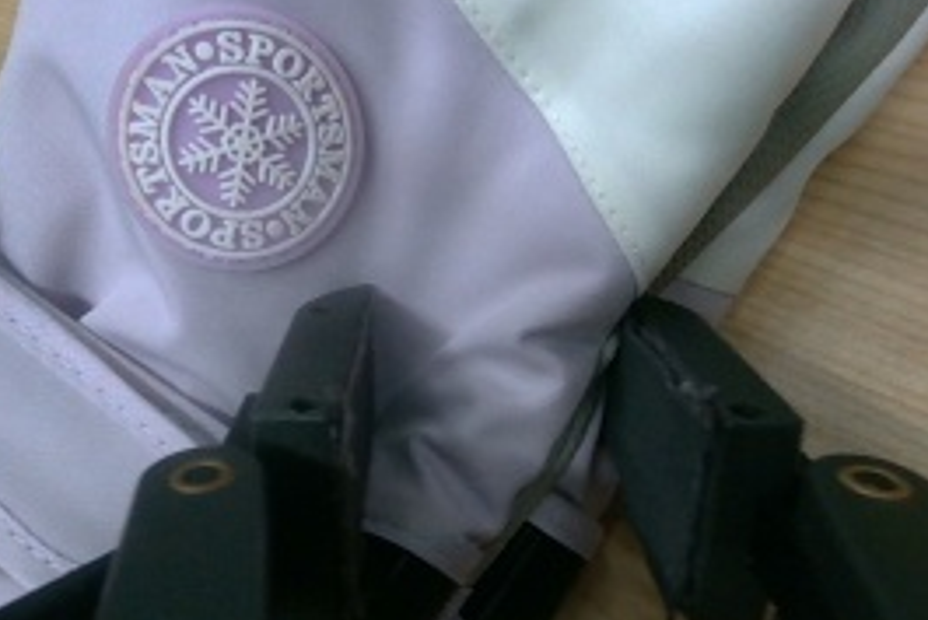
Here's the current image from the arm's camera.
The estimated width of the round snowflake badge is 1.1 inches.
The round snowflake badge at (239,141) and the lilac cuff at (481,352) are 1.5 inches apart.
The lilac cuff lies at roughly 3.6 inches from the camera.
